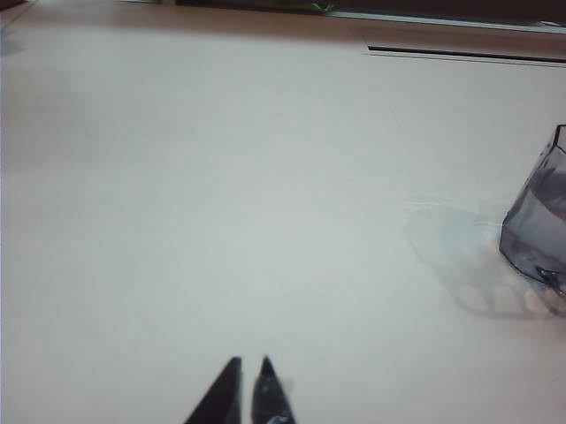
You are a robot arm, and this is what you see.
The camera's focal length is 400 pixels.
Gripper needs to go left or right to reach the mug at (539, 221)?
right
From where this photo was taken, how far away is the mug at (539, 221) (inches)? Leave out the unit.
11.2
